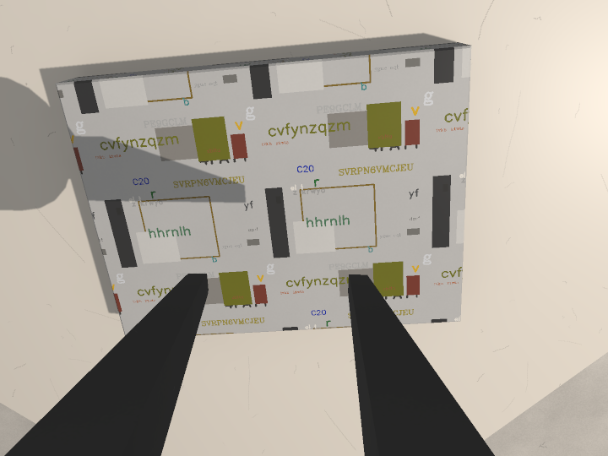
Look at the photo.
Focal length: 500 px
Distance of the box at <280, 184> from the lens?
About 208 mm from the camera.
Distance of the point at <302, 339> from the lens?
About 264 mm from the camera.
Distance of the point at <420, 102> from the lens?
About 193 mm from the camera.
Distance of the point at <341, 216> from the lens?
About 213 mm from the camera.
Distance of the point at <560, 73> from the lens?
About 207 mm from the camera.
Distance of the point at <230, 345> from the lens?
About 267 mm from the camera.
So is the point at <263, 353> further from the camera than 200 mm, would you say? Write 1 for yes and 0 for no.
1
